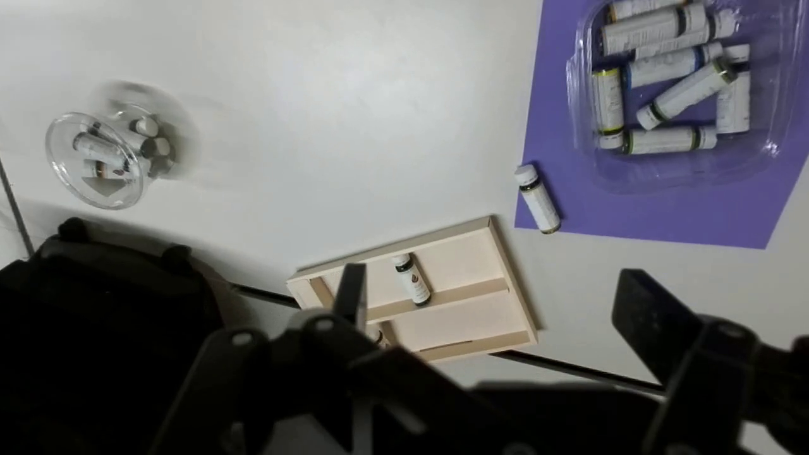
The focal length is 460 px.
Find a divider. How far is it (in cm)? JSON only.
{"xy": [467, 296], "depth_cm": 58.1}
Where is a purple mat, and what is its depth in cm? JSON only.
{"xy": [664, 218], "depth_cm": 49.8}
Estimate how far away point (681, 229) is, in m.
0.500
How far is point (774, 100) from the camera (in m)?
0.417
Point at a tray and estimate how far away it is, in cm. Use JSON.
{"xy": [455, 321], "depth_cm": 62.1}
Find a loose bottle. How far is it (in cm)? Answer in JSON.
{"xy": [539, 200], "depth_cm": 49.3}
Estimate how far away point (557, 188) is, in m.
0.504
